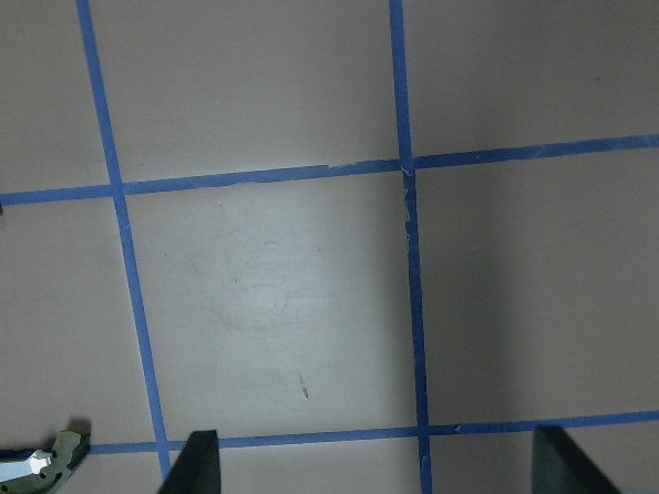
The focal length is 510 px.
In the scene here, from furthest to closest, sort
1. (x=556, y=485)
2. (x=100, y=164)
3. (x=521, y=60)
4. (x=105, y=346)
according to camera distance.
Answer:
(x=105, y=346) → (x=100, y=164) → (x=521, y=60) → (x=556, y=485)

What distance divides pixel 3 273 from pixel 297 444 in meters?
0.302

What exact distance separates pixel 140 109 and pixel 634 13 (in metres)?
0.389

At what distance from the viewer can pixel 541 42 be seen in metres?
0.393

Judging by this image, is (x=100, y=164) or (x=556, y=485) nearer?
(x=556, y=485)

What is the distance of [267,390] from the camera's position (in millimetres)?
462

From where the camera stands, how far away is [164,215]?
1.423 feet

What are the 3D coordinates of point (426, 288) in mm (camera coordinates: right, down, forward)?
(83, 35, 436)

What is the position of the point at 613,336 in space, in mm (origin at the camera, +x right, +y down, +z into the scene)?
(243, 76, 437)

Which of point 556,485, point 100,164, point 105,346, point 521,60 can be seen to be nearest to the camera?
point 556,485

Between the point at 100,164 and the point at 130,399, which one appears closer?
the point at 100,164

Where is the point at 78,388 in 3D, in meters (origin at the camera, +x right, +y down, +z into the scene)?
(-0.230, 0.129, 0.469)

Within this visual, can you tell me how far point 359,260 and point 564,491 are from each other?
0.315 meters

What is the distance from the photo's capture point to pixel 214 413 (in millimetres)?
469

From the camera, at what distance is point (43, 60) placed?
0.413m

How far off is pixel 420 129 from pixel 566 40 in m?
0.127

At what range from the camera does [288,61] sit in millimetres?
404

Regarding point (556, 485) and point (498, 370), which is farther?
point (498, 370)

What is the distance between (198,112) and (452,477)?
39.3 centimetres

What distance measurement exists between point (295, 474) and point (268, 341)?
134 millimetres

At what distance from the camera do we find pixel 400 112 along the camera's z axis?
16.07 inches

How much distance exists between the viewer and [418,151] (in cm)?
41.4

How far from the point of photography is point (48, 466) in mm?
457
